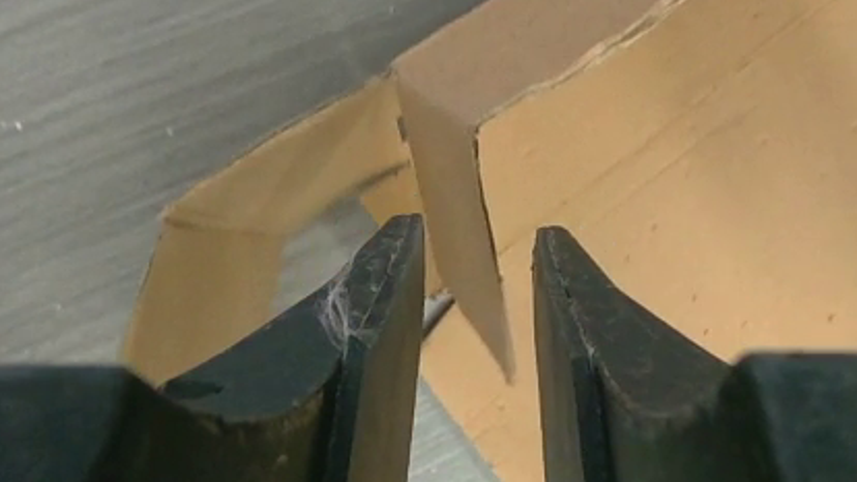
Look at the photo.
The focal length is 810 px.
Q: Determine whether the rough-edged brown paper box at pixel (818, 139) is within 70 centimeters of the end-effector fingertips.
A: yes
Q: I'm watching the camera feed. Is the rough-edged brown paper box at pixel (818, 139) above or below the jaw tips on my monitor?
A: above
